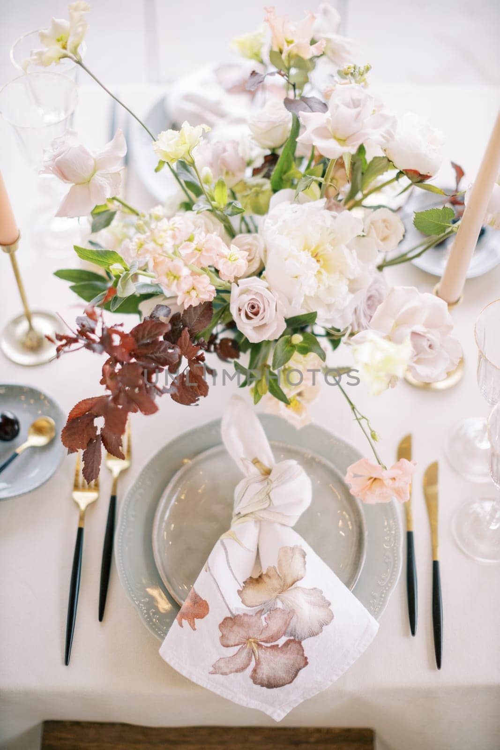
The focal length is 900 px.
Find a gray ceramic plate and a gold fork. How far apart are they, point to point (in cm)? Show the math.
Gray ceramic plate: at (207, 439), depth ≈ 91.1 cm
Gold fork: at (82, 502), depth ≈ 88.2 cm
Difference in the image plane ≈ 13.5 cm
Depth difference = 91.1 − 88.2 = 2.9 cm
Total distance = √(difference in the image plane² + depth difference²) = √(13.5² + 2.9²) = 13.8 cm
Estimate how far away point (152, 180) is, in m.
1.061
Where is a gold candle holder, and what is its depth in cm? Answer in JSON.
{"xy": [451, 374], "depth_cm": 96.9}
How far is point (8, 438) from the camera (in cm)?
90.1
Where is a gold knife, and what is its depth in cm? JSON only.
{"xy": [436, 572], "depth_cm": 84.9}
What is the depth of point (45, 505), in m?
0.890
